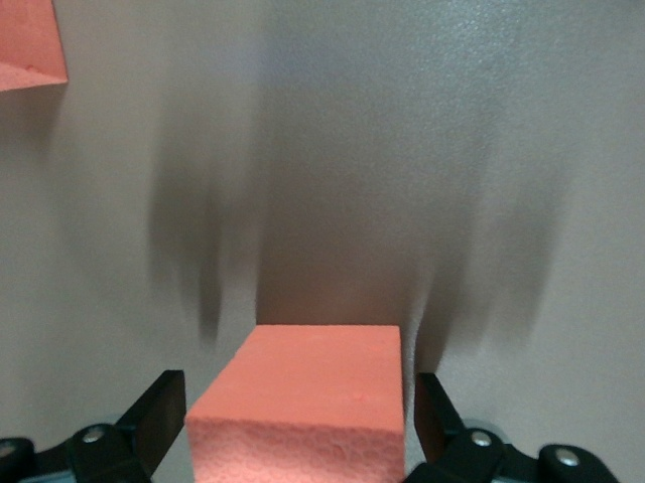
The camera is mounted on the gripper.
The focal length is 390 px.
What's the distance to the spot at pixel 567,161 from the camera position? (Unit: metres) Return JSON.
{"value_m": 0.131}
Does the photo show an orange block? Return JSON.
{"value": true}
